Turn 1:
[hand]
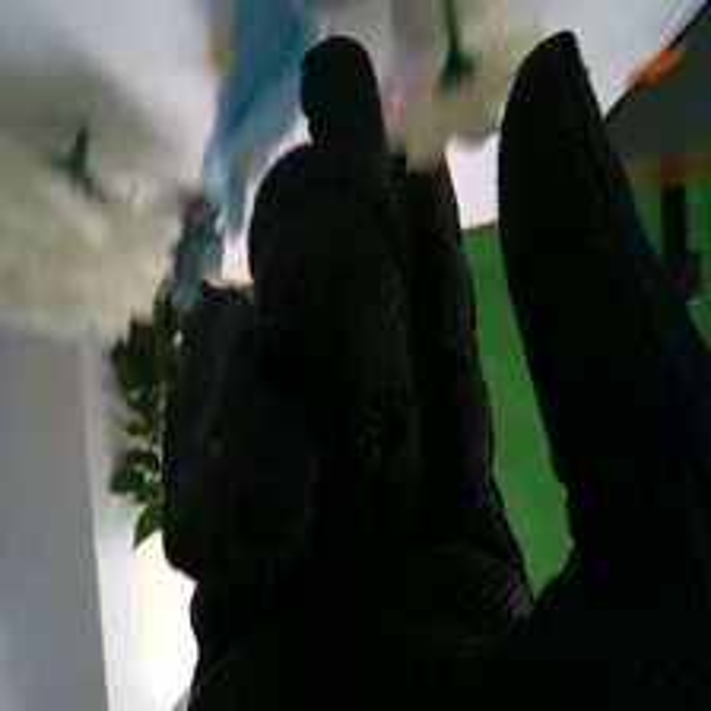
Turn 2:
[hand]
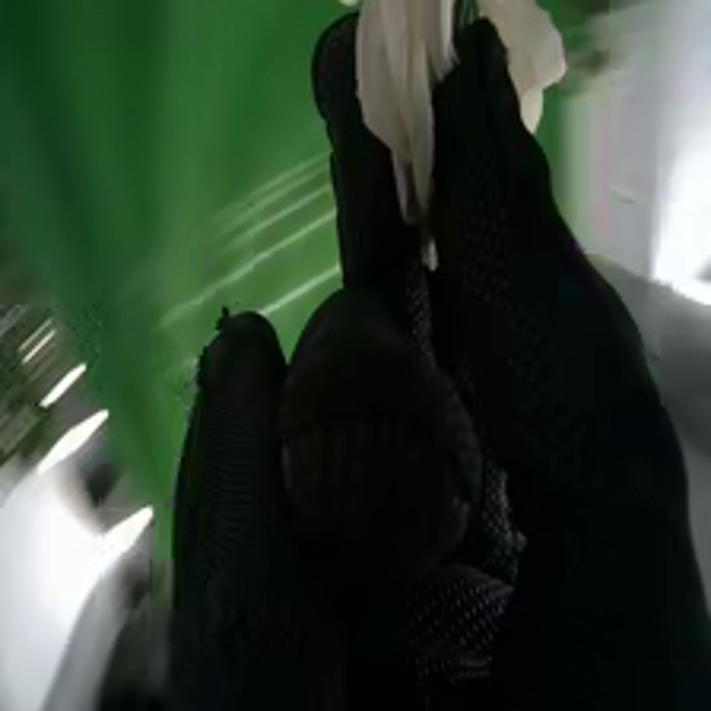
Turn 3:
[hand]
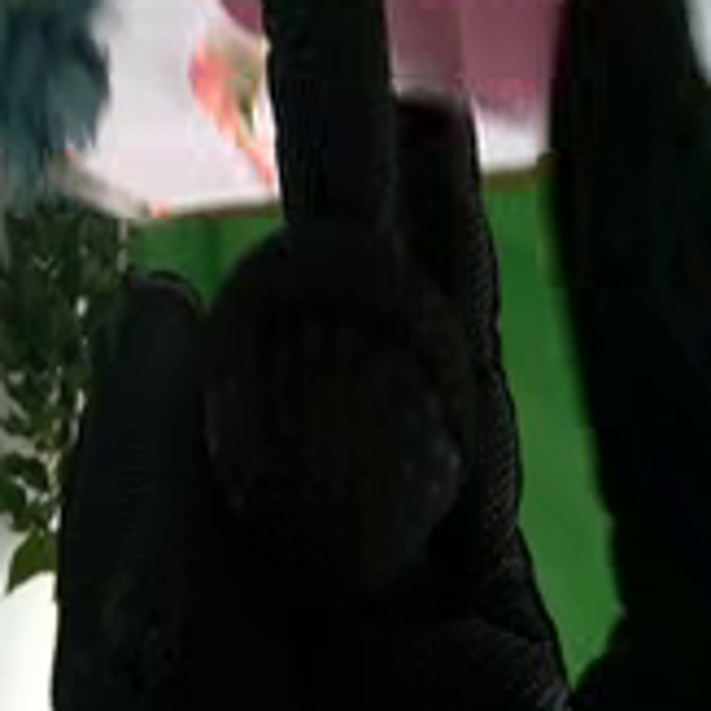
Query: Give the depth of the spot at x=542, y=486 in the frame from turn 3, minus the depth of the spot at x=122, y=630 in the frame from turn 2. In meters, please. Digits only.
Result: -1.64
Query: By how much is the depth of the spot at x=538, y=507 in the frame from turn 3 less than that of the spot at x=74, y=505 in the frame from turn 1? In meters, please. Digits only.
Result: 1.19
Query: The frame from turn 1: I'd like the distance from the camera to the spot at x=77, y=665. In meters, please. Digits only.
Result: 2.28
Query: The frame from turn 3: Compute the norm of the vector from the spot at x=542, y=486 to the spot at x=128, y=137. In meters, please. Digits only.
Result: 1.08
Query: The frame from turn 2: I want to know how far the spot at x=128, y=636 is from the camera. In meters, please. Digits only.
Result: 2.69
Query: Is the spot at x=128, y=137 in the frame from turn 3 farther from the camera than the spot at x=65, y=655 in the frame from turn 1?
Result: nope
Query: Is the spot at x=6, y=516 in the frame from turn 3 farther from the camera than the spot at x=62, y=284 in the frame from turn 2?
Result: yep
